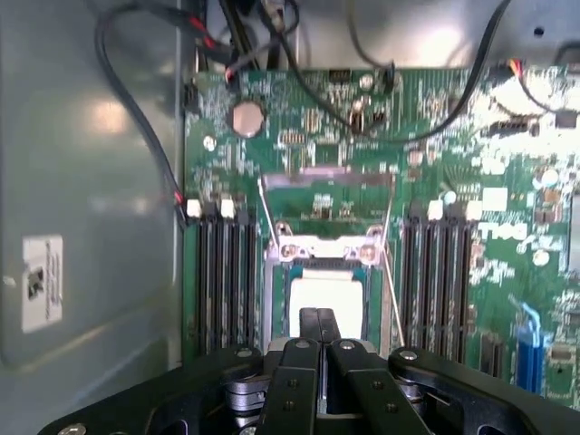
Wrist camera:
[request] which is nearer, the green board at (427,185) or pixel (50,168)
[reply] pixel (50,168)
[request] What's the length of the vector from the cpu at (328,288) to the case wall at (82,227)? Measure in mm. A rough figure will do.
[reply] 131 mm
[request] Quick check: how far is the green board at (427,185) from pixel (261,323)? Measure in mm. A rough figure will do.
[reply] 130 mm
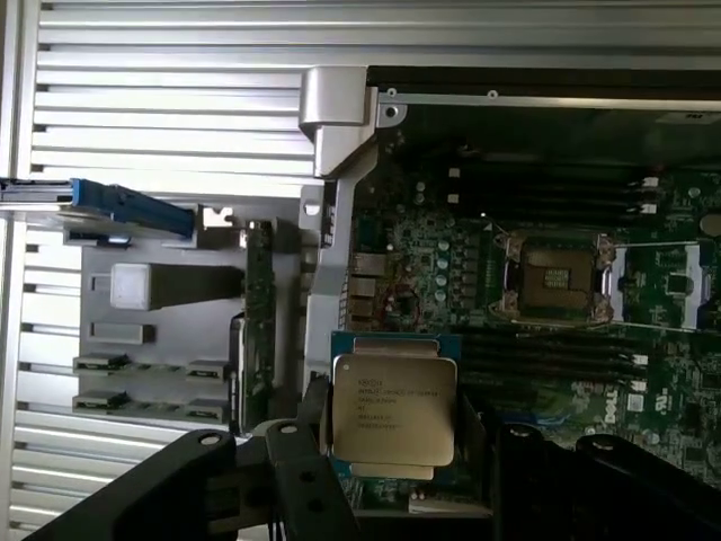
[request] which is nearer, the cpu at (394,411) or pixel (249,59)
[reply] the cpu at (394,411)
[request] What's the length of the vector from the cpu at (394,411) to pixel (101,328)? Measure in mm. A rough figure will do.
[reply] 374 mm
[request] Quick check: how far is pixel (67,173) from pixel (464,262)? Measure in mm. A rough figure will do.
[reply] 393 mm
